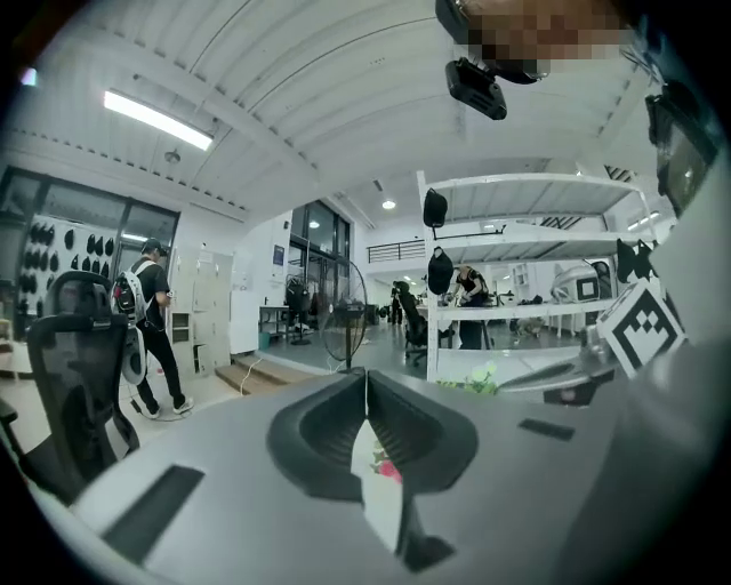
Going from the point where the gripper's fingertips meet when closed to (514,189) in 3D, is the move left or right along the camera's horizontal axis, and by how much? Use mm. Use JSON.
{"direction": "right", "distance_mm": 1047}

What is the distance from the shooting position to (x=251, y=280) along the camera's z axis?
3001mm

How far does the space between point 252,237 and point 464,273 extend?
3914 mm

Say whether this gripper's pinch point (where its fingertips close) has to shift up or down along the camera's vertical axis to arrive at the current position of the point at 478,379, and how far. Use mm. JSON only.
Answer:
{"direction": "down", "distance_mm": 154}

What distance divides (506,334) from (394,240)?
5390 mm

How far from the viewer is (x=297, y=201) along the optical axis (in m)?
2.405

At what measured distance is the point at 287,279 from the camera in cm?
393.3

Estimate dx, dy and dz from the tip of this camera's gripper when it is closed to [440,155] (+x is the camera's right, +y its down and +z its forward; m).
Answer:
(0.809, -1.528, 1.409)

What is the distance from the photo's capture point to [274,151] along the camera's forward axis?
143.3 centimetres

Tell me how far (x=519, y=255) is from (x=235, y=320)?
11.916 feet

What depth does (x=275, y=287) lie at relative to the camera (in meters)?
3.535

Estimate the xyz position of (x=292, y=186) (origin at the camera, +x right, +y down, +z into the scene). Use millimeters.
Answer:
(-1079, -1538, 2222)

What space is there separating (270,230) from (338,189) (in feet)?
7.173

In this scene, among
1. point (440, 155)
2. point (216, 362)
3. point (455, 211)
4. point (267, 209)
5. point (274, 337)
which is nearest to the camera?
point (455, 211)

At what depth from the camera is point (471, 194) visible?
106.4 centimetres

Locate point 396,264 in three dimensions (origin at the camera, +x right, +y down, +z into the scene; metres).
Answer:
(1.273, -1.052, 6.915)

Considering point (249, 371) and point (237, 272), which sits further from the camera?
point (237, 272)

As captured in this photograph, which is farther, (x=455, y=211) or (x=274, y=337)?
(x=274, y=337)

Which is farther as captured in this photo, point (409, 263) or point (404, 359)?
point (409, 263)

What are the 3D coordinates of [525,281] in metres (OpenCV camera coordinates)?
(4.761, -0.254, 4.028)

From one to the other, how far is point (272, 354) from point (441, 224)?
2.861 metres

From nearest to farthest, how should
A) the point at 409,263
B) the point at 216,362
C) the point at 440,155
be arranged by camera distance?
1. the point at 440,155
2. the point at 216,362
3. the point at 409,263

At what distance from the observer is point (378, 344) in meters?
3.311

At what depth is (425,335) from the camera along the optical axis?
2025 millimetres

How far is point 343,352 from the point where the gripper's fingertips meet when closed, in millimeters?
1283

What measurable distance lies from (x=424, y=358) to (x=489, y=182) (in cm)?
220.1

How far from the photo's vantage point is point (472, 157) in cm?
141.1
